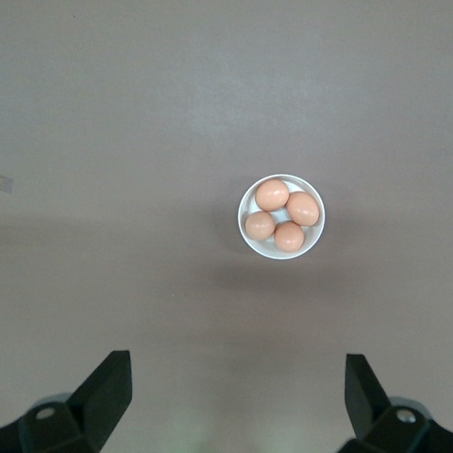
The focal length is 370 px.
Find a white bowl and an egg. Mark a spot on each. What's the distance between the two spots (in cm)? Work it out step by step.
White bowl: pixel (266, 247), depth ≈ 51.9 cm
Egg: pixel (273, 193), depth ≈ 49.6 cm
Offset in the image plane ≈ 7.5 cm
Depth offset = 51.9 - 49.6 = 2.3 cm
Distance = √(offset in the image plane² + depth offset²) = √(7.5² + 2.3²) = 7.8 cm
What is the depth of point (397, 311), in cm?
58.4
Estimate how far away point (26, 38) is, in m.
0.497
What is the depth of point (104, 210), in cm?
55.0
